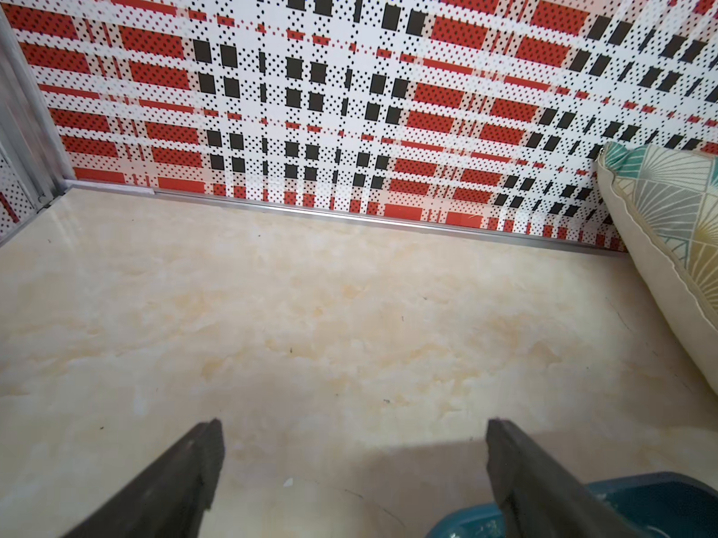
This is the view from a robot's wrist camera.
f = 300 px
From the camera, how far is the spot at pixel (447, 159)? 48.5 centimeters.
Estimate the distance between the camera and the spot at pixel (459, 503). 23.1 centimeters.
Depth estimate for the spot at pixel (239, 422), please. 24.1 centimeters.
